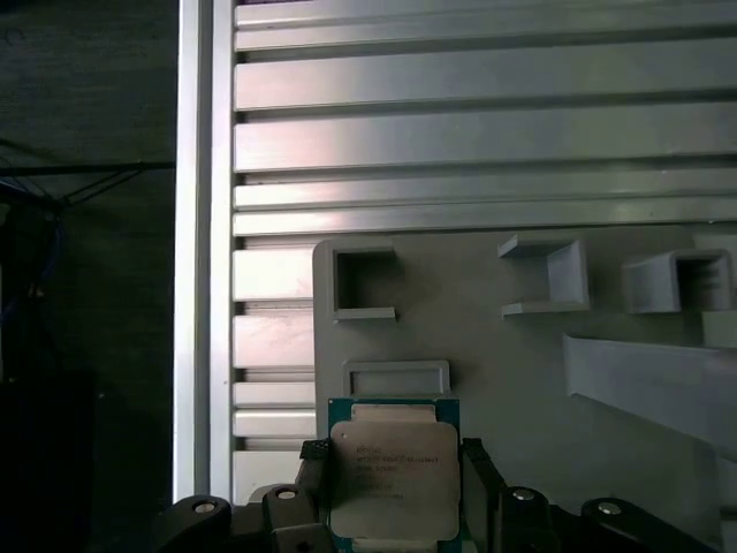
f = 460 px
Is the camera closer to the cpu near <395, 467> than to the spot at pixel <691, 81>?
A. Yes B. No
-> A
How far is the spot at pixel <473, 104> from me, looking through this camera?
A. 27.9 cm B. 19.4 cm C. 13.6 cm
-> A
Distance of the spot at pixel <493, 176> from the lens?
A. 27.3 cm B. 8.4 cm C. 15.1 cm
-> A
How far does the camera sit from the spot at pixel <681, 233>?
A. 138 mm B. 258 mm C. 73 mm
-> B
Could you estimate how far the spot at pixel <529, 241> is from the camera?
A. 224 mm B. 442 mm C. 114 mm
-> A
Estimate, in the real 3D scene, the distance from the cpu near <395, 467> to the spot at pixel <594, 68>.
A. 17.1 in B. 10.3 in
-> B
